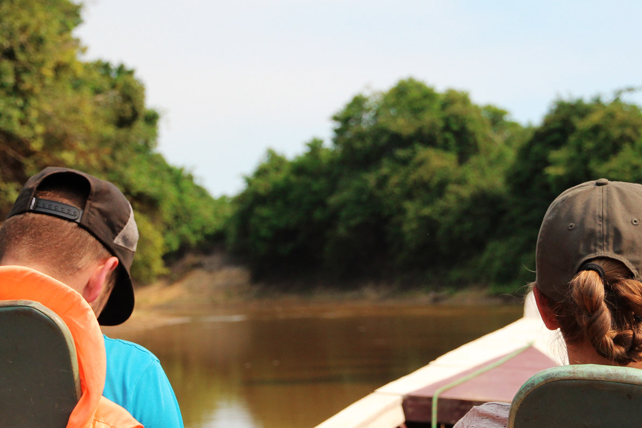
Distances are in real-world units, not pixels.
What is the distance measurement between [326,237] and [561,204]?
28.2m

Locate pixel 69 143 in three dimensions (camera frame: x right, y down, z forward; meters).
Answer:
(-4.52, -1.26, 13.19)

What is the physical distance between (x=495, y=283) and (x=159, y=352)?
13.6 m

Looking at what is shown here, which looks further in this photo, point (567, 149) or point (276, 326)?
point (567, 149)

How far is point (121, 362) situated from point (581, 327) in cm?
64

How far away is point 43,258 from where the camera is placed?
1130mm

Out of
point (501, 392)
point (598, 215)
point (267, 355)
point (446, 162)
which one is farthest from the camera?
point (446, 162)

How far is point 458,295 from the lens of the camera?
23601 mm

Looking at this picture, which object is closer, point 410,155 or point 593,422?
point 593,422

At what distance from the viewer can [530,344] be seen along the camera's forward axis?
3982 millimetres

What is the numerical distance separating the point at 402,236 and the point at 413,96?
635 centimetres

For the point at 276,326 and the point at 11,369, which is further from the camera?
the point at 276,326

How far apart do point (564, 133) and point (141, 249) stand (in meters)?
14.4

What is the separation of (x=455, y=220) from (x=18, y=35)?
16009mm

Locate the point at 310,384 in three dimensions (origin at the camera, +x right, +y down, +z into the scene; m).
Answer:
(-0.12, 1.99, 8.44)

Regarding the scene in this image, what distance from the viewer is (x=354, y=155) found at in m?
28.7

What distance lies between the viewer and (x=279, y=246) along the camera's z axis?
30048 mm

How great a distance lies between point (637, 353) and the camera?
97cm

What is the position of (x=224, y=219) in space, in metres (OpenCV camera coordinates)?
(-4.51, 0.29, 34.04)

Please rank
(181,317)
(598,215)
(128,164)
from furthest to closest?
(181,317)
(128,164)
(598,215)

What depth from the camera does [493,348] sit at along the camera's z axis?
4061 millimetres

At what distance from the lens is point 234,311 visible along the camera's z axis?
23430 millimetres

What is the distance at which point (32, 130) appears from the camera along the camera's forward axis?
12.3 metres
